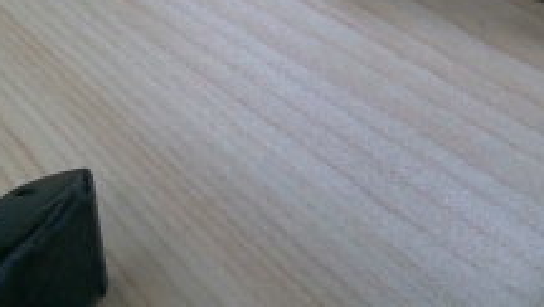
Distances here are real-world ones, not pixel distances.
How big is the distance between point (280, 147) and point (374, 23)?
3.7cm

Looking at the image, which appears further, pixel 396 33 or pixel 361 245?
pixel 396 33

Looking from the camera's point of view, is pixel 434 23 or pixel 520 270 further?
pixel 434 23

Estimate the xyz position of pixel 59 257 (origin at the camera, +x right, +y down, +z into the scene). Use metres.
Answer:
(-0.028, 0.014, 0.074)

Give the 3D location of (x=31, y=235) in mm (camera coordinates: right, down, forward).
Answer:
(-29, 10, 68)

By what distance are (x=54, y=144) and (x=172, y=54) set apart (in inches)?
1.21

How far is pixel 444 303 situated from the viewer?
93mm

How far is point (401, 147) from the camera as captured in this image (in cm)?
10.7

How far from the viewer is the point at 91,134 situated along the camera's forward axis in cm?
11.4

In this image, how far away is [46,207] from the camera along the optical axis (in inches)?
2.88

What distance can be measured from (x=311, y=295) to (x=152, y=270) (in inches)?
1.13

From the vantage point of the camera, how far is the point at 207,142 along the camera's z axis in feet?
0.363

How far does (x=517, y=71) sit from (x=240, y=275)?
0.233ft

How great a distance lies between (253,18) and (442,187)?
56 mm

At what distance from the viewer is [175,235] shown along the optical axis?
0.103m

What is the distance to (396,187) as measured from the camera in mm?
103

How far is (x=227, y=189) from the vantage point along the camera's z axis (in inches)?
4.17

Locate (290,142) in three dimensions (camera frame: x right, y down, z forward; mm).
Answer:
(4, -2, 109)

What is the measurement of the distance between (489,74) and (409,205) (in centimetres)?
3.5

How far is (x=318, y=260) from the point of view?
0.323ft
